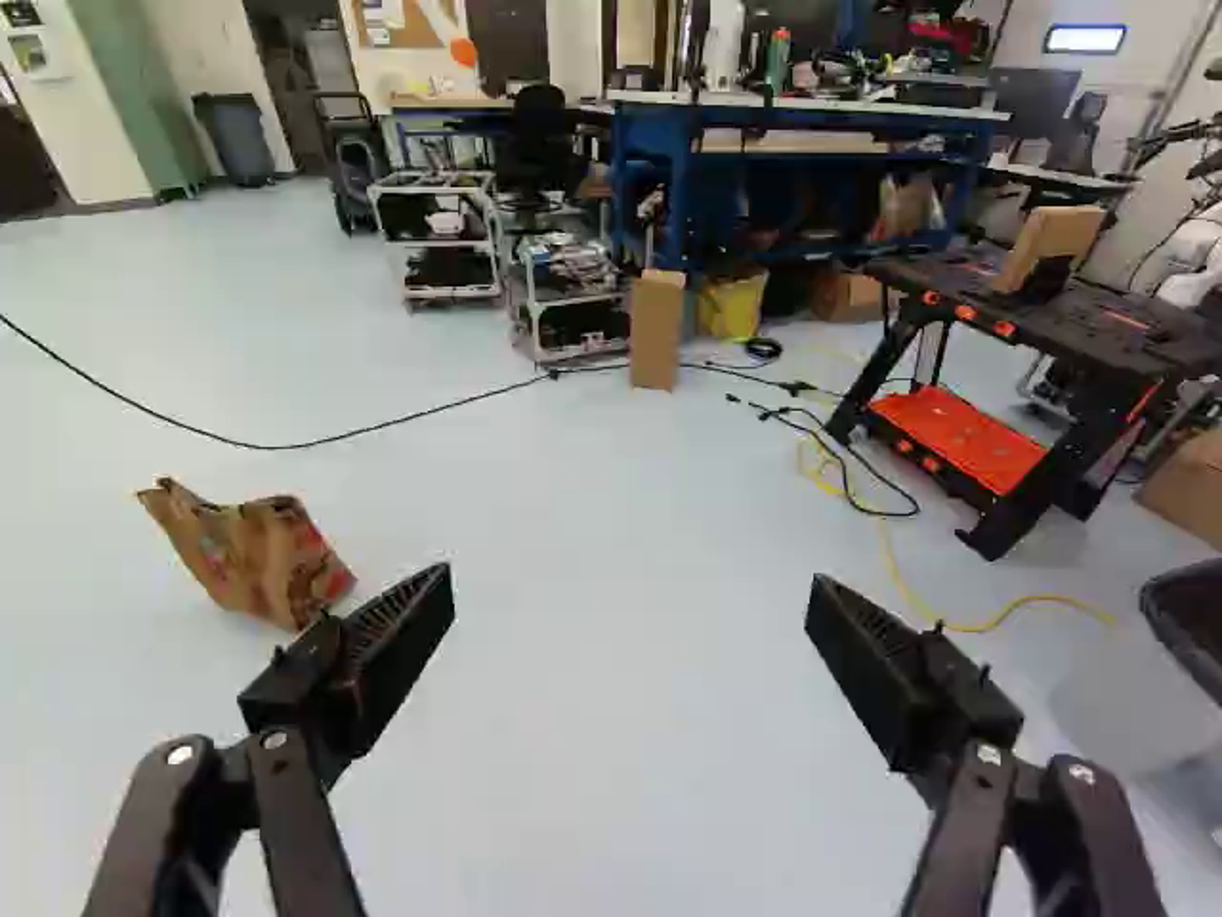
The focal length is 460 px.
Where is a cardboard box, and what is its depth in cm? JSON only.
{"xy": [653, 331], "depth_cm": 191.0}
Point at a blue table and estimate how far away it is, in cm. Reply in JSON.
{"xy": [804, 153], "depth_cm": 198.2}
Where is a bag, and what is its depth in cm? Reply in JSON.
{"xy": [251, 554], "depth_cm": 108.1}
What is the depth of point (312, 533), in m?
1.056
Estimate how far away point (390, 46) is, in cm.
548.1
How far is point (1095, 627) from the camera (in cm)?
120.3
